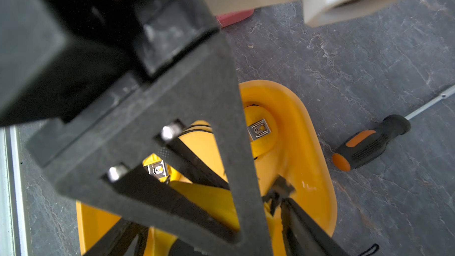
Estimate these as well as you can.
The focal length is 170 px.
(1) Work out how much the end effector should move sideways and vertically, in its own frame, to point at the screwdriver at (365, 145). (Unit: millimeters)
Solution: Right by 175 millimeters, then down by 25 millimeters.
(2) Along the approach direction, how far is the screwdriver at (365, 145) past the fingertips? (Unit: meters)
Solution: 0.099 meters.
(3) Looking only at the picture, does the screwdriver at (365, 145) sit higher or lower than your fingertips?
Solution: Higher.
